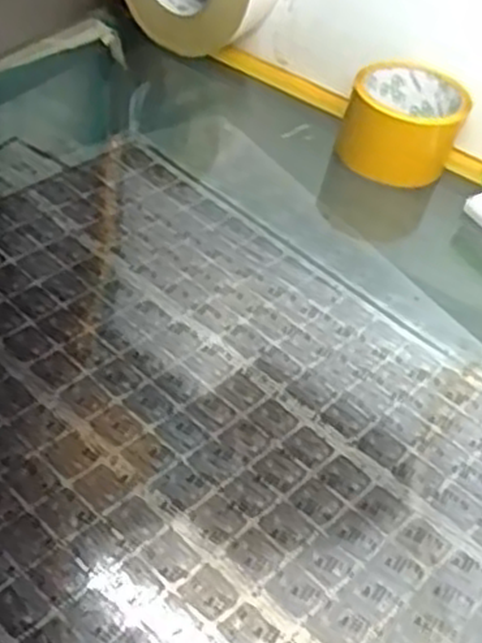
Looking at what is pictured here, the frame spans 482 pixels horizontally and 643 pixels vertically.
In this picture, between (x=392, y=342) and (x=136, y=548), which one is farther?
(x=392, y=342)

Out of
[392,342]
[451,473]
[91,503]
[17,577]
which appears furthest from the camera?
[392,342]

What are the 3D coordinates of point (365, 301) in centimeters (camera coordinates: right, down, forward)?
(8.5, -1.1, 56.8)

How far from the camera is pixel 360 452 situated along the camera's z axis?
1.531ft

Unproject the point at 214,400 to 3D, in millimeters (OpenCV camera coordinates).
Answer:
(-16, 48, 473)

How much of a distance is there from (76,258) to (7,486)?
196 mm

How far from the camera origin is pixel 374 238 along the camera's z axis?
760 mm

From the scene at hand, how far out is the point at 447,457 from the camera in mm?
476

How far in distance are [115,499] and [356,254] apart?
28.4 cm

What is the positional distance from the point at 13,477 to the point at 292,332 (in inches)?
8.38

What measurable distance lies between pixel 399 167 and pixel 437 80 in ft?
0.27

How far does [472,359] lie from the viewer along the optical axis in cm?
54.4

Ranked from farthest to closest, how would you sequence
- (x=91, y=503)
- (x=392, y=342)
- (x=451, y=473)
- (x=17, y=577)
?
1. (x=392, y=342)
2. (x=451, y=473)
3. (x=91, y=503)
4. (x=17, y=577)

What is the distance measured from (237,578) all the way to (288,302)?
220 millimetres

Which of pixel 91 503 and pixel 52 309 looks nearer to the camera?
pixel 91 503

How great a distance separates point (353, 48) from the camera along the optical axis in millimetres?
786

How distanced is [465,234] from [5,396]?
0.41m

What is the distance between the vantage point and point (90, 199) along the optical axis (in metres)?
0.59

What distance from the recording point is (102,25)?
80.9cm

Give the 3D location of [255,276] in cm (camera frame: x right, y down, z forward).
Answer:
(0.9, -2.9, 56.5)

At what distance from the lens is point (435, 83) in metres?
0.72

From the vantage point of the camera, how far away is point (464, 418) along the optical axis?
1.644ft

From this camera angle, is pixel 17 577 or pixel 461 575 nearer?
pixel 17 577
